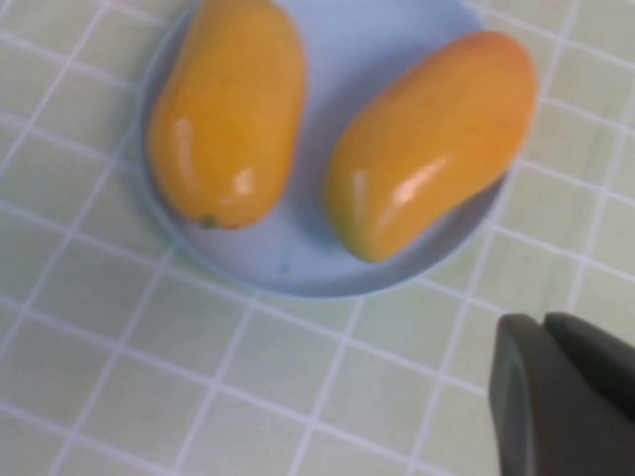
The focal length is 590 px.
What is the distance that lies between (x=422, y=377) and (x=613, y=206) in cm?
14.2

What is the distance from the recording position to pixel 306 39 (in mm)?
334

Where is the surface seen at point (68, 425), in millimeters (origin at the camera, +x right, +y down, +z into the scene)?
(-106, 80, 266)

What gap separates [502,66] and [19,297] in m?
0.251

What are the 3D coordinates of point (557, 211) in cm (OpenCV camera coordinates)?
(13.1, -1.8, 31.9)

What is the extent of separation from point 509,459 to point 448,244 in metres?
0.192

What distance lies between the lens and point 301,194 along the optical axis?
308 mm

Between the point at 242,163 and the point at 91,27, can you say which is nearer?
the point at 242,163

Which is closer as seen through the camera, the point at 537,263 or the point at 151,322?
the point at 151,322

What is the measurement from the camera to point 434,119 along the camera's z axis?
0.267 metres

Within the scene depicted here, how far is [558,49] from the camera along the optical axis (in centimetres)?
34.8

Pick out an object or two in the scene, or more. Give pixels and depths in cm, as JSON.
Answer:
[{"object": "mangoes", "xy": [226, 110], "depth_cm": 26.1}]

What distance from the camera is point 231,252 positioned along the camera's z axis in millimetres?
290

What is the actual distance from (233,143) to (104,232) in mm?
84

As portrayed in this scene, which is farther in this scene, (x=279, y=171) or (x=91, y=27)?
(x=91, y=27)

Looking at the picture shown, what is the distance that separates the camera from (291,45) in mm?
286

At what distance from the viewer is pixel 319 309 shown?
0.957 ft

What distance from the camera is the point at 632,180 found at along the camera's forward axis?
0.328 m
